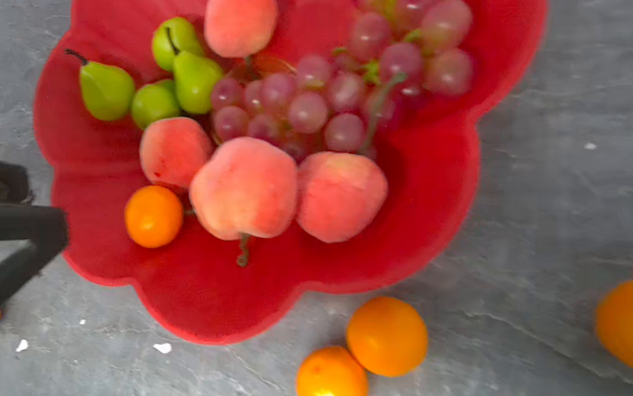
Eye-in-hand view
**Say the depth of the spot at (492,78).
A) 23.4 inches
B) 7.5 inches
C) 13.2 inches**
B) 7.5 inches

**What is the distance between the camera and the spot at (94,368)?
A) 17.4 inches
B) 9.2 inches
C) 61.7 inches
D) 32.8 inches**
B) 9.2 inches

**Which is farther from the spot the photo was taken from, the spot at (33,140) or the spot at (543,226)?
A) the spot at (543,226)
B) the spot at (33,140)**
B) the spot at (33,140)

**what is distance of the spot at (76,73) to the camera
A) 9.6 inches
B) 16.6 inches**
A) 9.6 inches

